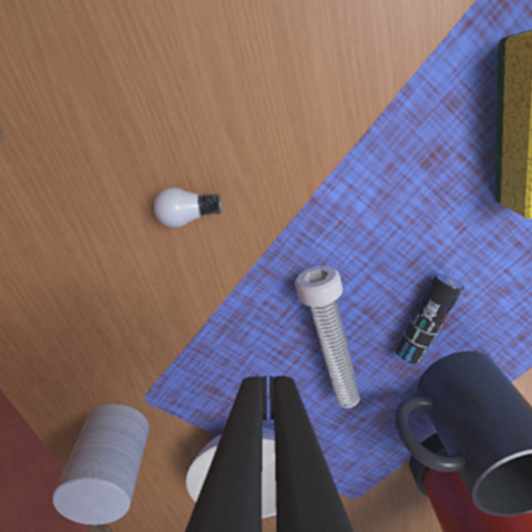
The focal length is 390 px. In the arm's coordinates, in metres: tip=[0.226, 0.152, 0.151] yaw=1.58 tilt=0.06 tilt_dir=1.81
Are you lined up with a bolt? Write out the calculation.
Bolt: at (329, 328)
Where the gripper would land: (255, 225)
Offset right in the picture ≈ 0.050 m
Offset up in the picture ≈ -0.070 m
Picture right, in the arm's axes = (cos(yaw), sin(yaw)) = (cos(1.58), sin(1.58)) = (-0.009, 1.000)
Picture up, in the arm's axes = (-sin(yaw), cos(yaw)) = (-1.000, -0.009)
Move = offset right · picture right + offset up · picture up = 0.050 · (-0.009, 1.000) + (-0.070) · (-1.000, -0.009) = (0.070, 0.051) m
New position = tip + move = (0.226, 0.152) + (0.070, 0.051) = (0.296, 0.203) m
Length of the move = √(0.070² + 0.051²) = 0.087 m
Lined up (within 0.02 m)? 0.087 ≥ 0.02, so no
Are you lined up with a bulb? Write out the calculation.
Bulb: at (185, 206)
Where the gripper would land: (255, 225)
Offset right in the picture ≈ -0.043 m
Offset up in the picture ≈ 0.021 m
Picture right, in the arm's axes = (cos(yaw), sin(yaw)) = (cos(1.58), sin(1.58)) = (-0.009, 1.000)
Picture up, in the arm's axes = (-sin(yaw), cos(yaw)) = (-1.000, -0.009)
Move = offset right · picture right + offset up · picture up = -0.043 · (-0.009, 1.000) + 0.021 · (-1.000, -0.009) = (-0.021, -0.043) m
New position = tip + move = (0.226, 0.152) + (-0.021, -0.043) = (0.205, 0.109) m
Length of the move = √((-0.021)² + (-0.043)²) = 0.048 m
Lined up (within 0.02 m)? 0.048 ≥ 0.02, so no
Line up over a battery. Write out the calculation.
Battery: at (428, 318)
Where the gripper would land: (255, 225)
Offset right in the picture ≈ 0.123 m
Offset up in the picture ≈ -0.068 m
Picture right, in the arm's axes = (cos(yaw), sin(yaw)) = (cos(1.58), sin(1.58)) = (-0.009, 1.000)
Picture up, in the arm's axes = (-sin(yaw), cos(yaw)) = (-1.000, -0.009)
Move = offset right · picture right + offset up · picture up = 0.123 · (-0.009, 1.000) + (-0.068) · (-1.000, -0.009) = (0.067, 0.124) m
New position = tip + move = (0.226, 0.152) + (0.067, 0.124) = (0.293, 0.276) m
Length of the move = √(0.067² + 0.124²) = 0.141 m
Lined up to begin with (within 0.02 m)? 0.141 ≥ 0.02, so no
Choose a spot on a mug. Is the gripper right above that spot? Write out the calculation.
Mug: at (489, 437)
Where the gripper would land: (255, 225)
Offset right in the picture ≈ 0.151 m
Offset up in the picture ≈ -0.124 m
Picture right, in the arm's axes = (cos(yaw), sin(yaw)) = (cos(1.58), sin(1.58)) = (-0.009, 1.000)
Picture up, in the arm's axes = (-sin(yaw), cos(yaw)) = (-1.000, -0.009)
Move = offset right · picture right + offset up · picture up = 0.151 · (-0.009, 1.000) + (-0.124) · (-1.000, -0.009) = (0.123, 0.152) m
New position = tip + move = (0.226, 0.152) + (0.123, 0.152) = (0.349, 0.304) m
Length of the move = √(0.123² + 0.152²) = 0.196 m
Lined up (within 0.02 m)? 0.196 ≥ 0.02, so no
